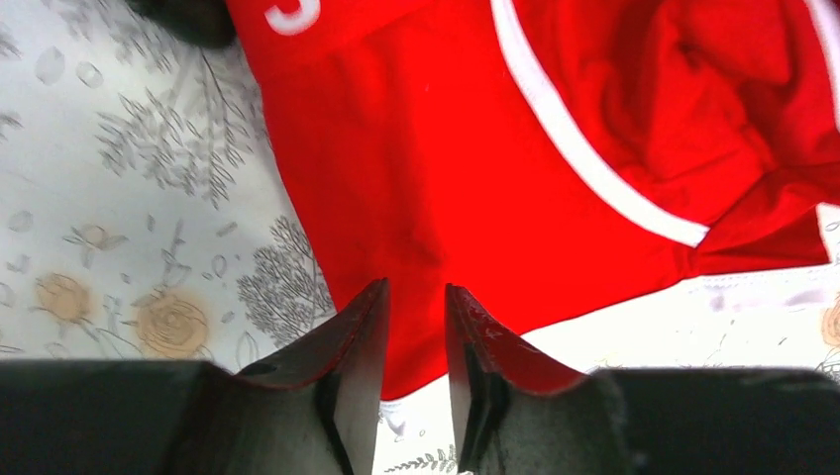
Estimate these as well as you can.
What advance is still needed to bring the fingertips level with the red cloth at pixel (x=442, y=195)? 3.0cm in the pointing direction.
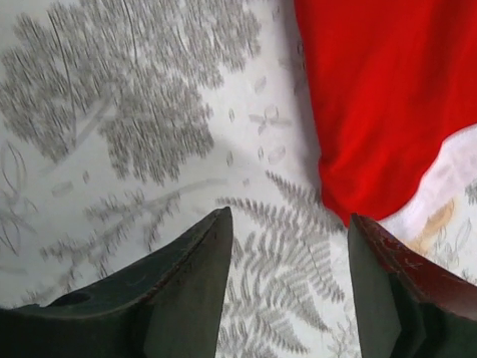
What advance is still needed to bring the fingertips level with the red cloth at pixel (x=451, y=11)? 11.4cm in the pointing direction.
